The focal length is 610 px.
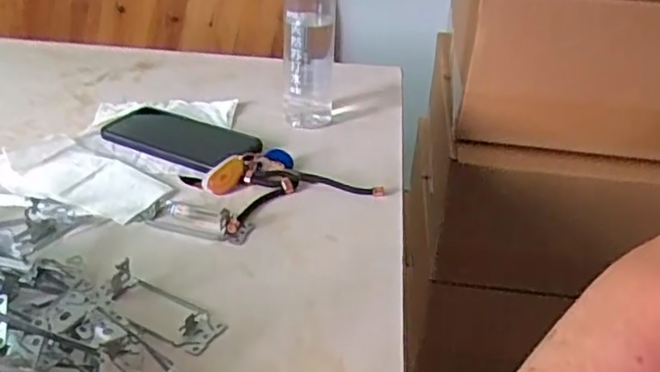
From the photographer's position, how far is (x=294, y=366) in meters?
0.403

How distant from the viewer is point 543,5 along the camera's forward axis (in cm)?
67.1

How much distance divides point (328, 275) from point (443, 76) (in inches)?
25.12

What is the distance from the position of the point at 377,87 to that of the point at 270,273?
0.370 metres

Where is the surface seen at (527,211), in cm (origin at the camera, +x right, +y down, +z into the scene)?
(27.3, 3.6, 84.4)

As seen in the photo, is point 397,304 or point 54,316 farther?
point 397,304

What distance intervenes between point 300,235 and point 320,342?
0.119 m

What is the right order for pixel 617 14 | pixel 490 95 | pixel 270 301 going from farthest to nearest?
pixel 490 95 > pixel 617 14 > pixel 270 301

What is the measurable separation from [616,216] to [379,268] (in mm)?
493

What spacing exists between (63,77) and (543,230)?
0.674 metres

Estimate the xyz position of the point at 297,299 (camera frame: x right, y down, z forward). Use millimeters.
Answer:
(-24, 84, 454)

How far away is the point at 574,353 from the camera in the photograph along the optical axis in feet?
1.100

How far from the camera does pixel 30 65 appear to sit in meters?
0.800

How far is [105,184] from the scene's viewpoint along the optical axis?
56.0 cm

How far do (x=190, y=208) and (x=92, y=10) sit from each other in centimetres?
106.8

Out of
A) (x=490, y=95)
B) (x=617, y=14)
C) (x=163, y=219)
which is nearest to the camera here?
(x=163, y=219)

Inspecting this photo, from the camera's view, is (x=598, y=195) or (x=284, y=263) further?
(x=598, y=195)

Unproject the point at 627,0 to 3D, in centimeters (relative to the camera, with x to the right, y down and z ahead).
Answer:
(33.6, -20.9, 69.1)

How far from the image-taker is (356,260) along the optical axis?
19.72 inches

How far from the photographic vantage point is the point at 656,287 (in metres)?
0.351

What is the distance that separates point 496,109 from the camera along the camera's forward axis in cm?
79.9

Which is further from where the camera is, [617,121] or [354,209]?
[617,121]

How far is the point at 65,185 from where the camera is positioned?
1.853ft
